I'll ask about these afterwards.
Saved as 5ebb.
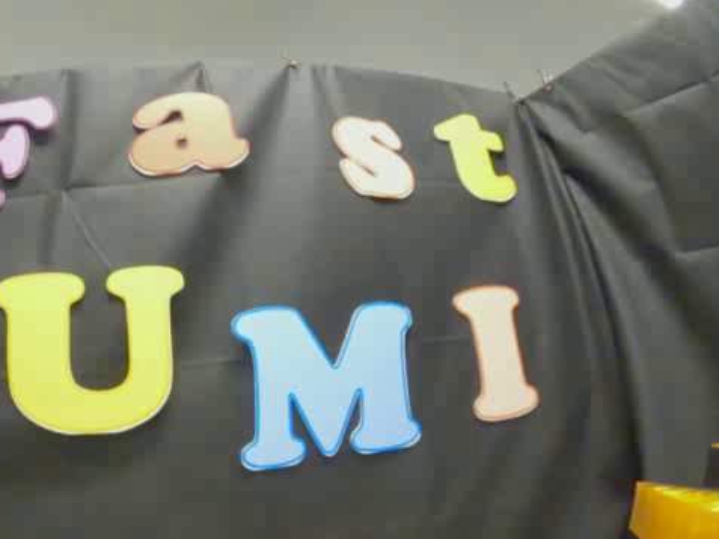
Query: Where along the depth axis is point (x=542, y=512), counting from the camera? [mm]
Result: 1013
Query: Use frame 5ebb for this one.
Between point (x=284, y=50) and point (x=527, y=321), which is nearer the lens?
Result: point (x=527, y=321)
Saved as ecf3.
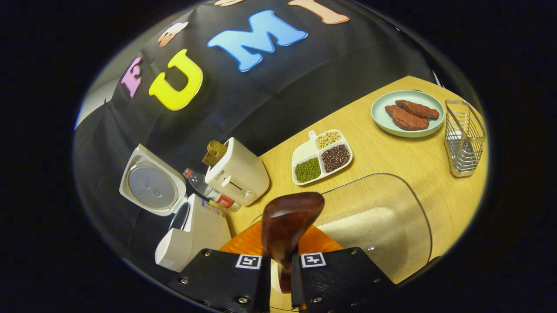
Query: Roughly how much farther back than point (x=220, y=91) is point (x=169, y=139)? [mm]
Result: 99
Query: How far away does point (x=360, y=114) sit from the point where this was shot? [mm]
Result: 366
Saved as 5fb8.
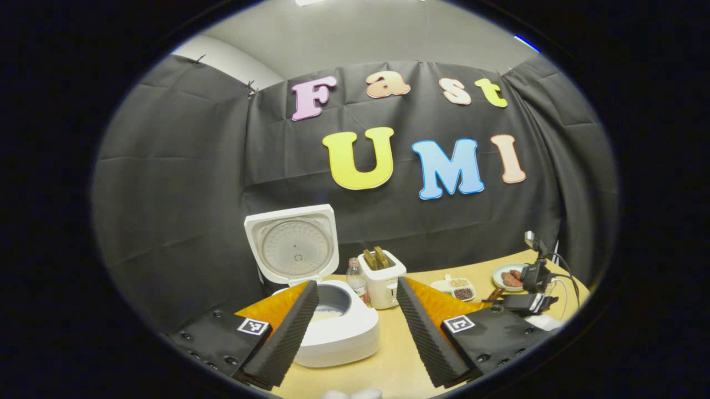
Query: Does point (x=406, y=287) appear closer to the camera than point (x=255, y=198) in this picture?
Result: yes
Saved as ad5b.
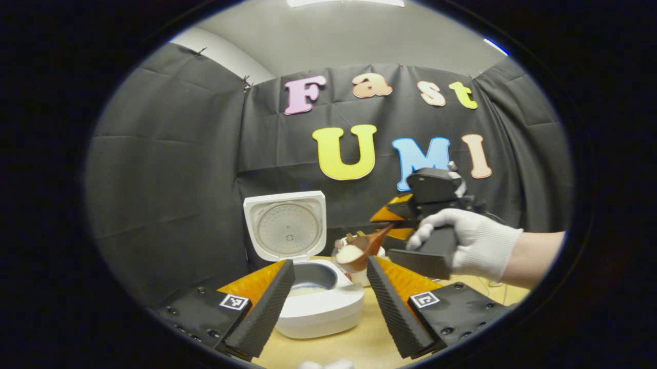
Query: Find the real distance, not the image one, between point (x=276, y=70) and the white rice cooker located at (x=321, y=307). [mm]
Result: 2958
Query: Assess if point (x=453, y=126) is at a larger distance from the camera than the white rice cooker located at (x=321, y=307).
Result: yes
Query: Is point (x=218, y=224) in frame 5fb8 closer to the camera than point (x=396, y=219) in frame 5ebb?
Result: yes
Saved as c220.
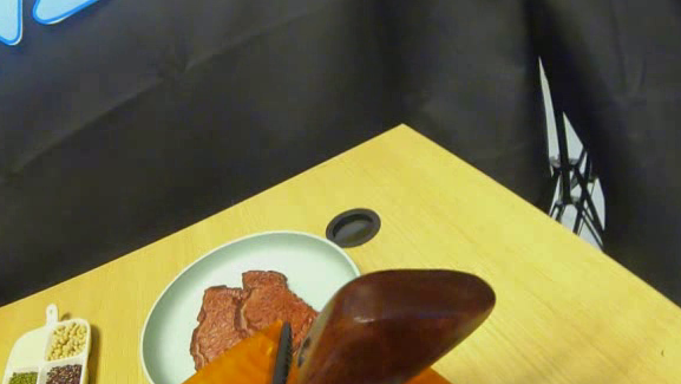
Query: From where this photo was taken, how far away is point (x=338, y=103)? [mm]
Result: 572
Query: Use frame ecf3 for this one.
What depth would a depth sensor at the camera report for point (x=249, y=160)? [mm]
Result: 379
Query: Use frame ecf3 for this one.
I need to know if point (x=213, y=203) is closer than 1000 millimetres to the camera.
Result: yes
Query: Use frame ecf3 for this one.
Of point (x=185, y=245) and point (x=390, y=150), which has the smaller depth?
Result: point (x=185, y=245)
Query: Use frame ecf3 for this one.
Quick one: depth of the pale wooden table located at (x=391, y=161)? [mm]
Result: 207
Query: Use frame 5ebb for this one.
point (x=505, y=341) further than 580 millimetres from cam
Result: yes
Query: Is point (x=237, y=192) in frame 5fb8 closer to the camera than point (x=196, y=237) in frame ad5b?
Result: no
